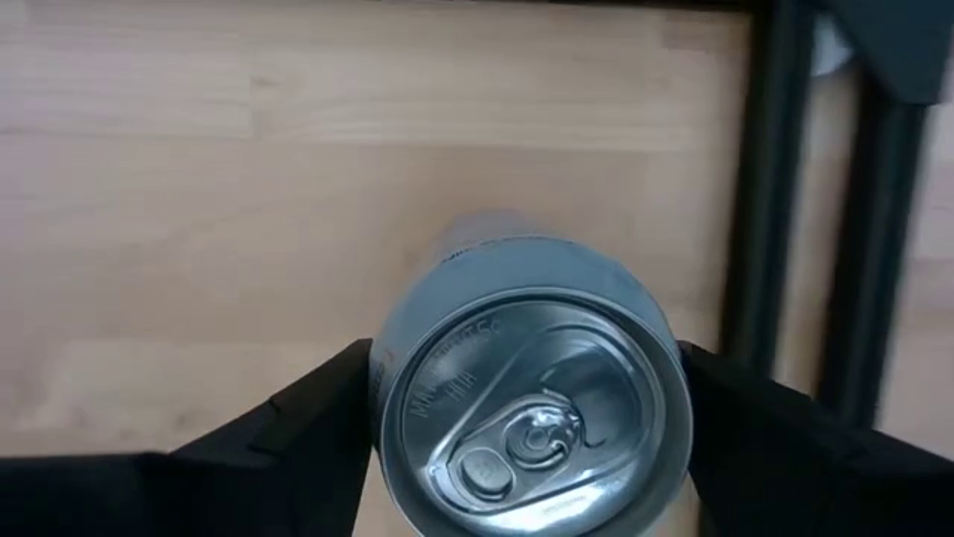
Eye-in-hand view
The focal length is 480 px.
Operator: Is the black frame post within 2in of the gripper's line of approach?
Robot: no
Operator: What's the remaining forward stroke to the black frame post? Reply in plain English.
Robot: Around 4.7in to go.
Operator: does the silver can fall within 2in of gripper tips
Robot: yes
